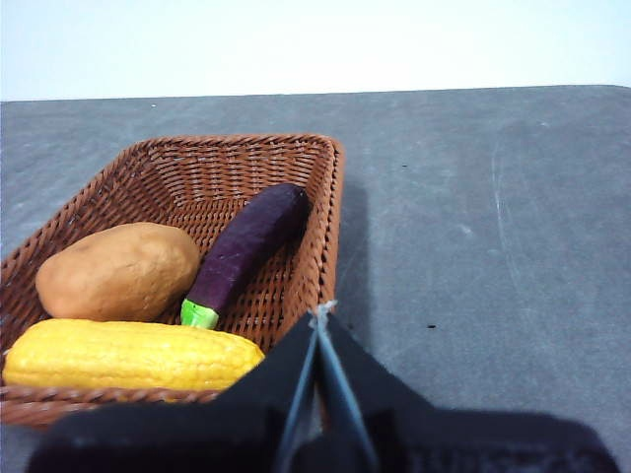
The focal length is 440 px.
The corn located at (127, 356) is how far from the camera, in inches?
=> 8.4
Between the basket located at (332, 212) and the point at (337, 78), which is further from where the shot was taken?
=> point at (337, 78)
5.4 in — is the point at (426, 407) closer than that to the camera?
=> yes
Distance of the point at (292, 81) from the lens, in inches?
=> 27.9
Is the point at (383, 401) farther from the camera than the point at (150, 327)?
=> no
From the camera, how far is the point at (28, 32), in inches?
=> 27.1
